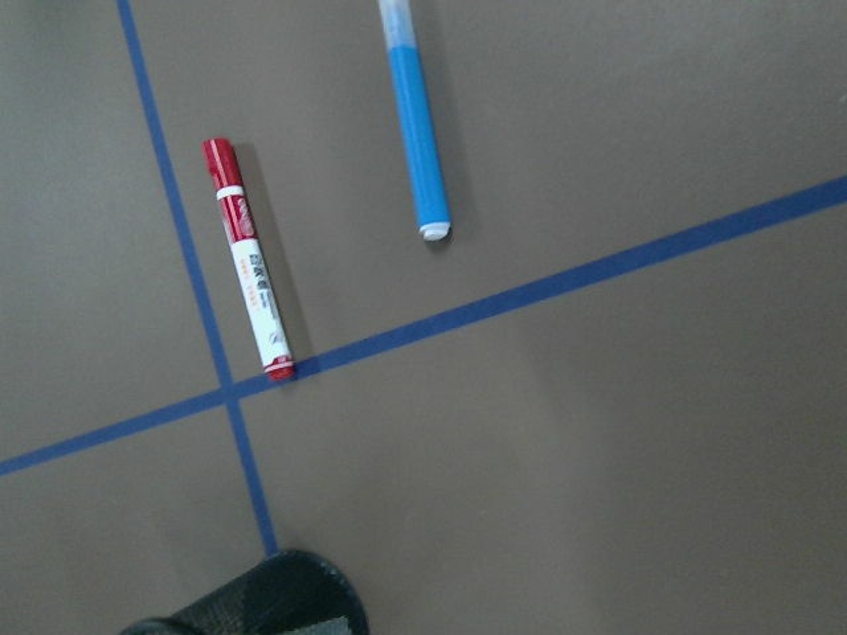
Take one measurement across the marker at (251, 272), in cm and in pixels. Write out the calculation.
True span ≈ 14.3 cm
Edges: (214, 139), (282, 378)
Span in the image = √((282 − 214)² + (378 − 139)²) = 248 px
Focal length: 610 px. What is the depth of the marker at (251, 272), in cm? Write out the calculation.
Distance from the camera = focal length × true span / span in the image = 610 × 14.3 / 248 = 35.2 cm
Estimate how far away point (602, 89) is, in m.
0.274
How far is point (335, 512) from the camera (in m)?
0.333
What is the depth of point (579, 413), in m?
0.279
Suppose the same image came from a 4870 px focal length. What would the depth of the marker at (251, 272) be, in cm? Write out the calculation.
Distance from the camera = focal length × true span / span in the image = 4870 × 14.3 / 248 = 280.8 cm
